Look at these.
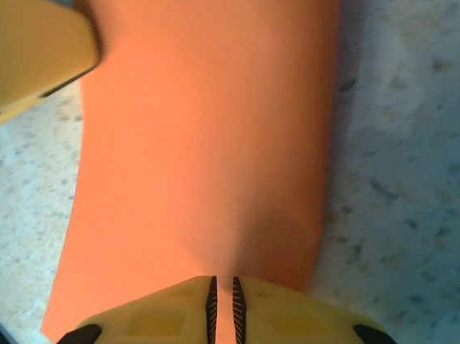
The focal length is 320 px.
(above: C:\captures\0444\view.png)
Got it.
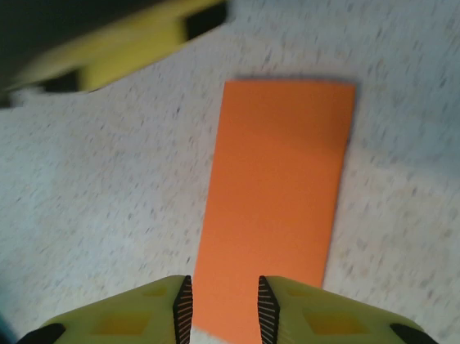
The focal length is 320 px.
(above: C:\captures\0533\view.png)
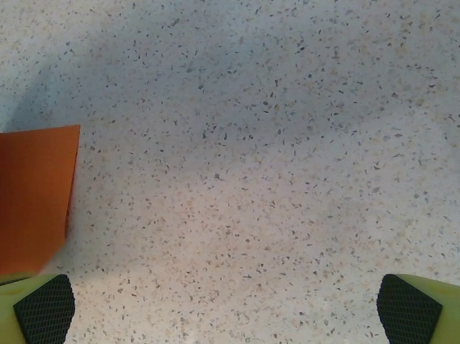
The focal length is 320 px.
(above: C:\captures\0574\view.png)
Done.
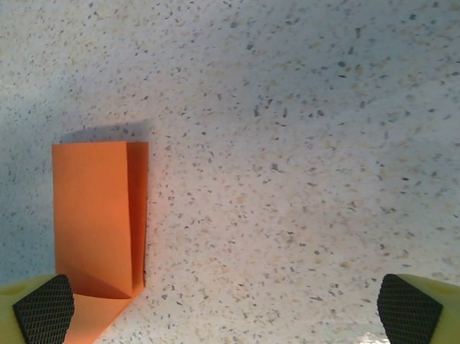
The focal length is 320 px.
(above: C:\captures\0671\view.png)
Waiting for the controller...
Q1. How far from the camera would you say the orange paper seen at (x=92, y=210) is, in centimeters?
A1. 21.0 centimeters

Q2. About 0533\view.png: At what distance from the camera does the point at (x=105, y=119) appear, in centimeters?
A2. 31.6 centimeters

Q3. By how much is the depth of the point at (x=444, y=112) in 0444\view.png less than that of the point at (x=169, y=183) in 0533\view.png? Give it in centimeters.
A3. 21.0 centimeters

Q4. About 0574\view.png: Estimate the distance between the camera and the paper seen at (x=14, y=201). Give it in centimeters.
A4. 27.6 centimeters

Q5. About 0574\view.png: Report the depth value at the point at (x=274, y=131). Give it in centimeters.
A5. 21.2 centimeters

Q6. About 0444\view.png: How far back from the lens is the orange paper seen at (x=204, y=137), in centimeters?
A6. 8.7 centimeters

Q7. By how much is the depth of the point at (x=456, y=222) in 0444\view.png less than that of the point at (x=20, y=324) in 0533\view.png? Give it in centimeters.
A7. 28.5 centimeters

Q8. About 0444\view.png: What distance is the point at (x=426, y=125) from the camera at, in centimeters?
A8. 6.2 centimeters

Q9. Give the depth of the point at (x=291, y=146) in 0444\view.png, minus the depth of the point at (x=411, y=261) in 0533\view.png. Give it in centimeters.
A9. -10.9 centimeters

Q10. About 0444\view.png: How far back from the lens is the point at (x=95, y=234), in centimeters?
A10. 13.4 centimeters

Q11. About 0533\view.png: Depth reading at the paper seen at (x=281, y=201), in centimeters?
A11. 22.2 centimeters

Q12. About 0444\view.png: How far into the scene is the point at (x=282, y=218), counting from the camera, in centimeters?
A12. 8.1 centimeters

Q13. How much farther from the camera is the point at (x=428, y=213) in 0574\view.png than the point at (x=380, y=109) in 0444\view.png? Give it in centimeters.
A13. 11.3 centimeters

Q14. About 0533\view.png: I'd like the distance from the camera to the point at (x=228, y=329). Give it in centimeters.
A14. 23.2 centimeters

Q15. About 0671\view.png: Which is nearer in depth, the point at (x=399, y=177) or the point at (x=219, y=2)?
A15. the point at (x=399, y=177)

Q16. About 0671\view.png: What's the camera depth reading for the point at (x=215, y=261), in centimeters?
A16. 18.5 centimeters

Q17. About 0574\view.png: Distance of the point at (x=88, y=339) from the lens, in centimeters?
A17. 23.3 centimeters

